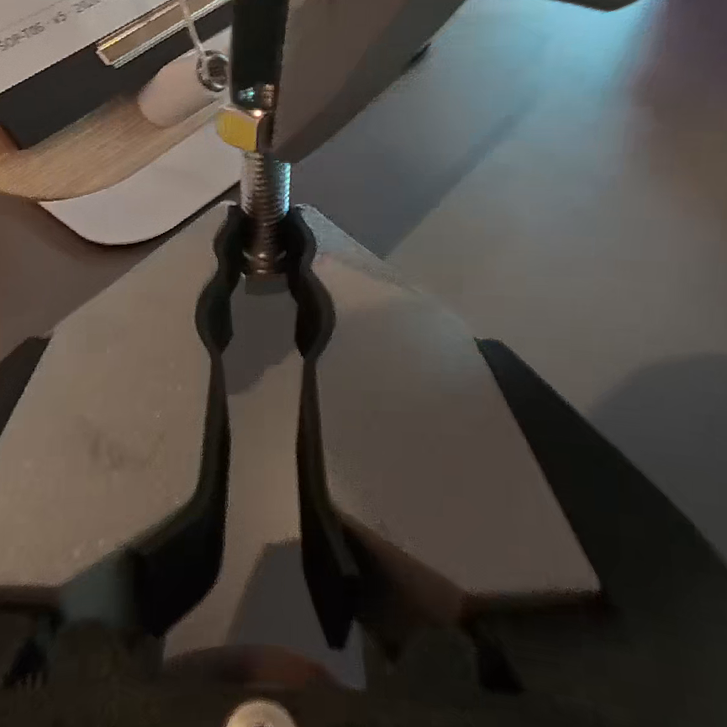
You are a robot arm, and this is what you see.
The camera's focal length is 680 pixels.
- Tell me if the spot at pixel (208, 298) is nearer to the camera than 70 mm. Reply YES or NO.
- NO
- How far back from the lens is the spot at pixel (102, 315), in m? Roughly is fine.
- 0.09 m
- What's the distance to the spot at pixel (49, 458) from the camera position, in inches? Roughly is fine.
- 3 in
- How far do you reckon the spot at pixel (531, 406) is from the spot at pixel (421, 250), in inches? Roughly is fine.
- 7 in
